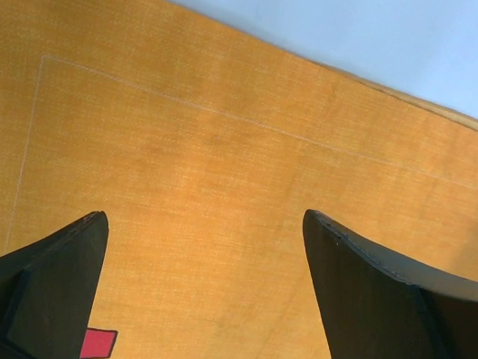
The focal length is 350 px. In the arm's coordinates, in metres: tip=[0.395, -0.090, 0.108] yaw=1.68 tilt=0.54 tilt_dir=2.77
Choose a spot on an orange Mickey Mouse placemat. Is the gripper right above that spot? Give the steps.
Orange Mickey Mouse placemat: at (91, 94)
Where the gripper would land: (168, 153)
Gap right in the picture: about -0.043 m
Gap up in the picture: about 0.040 m
Picture right, in the arm's axes = (cos(yaw), sin(yaw)) = (cos(1.68), sin(1.68)) = (-0.109, 0.994)
Picture up, in the arm's axes = (-sin(yaw), cos(yaw)) = (-0.994, -0.109)
Move = gap right * picture right + gap up * picture up = -0.043 * (-0.109, 0.994) + 0.040 * (-0.994, -0.109) = (-0.035, -0.047) m
Goal = tip + move = (0.395, -0.090) + (-0.035, -0.047) = (0.360, -0.137) m
Distance to move = sqrt((-0.035)^2 + (-0.047)^2) = 0.059 m
Lined up (within 0.02 m)? 0.059 >= 0.02, so no
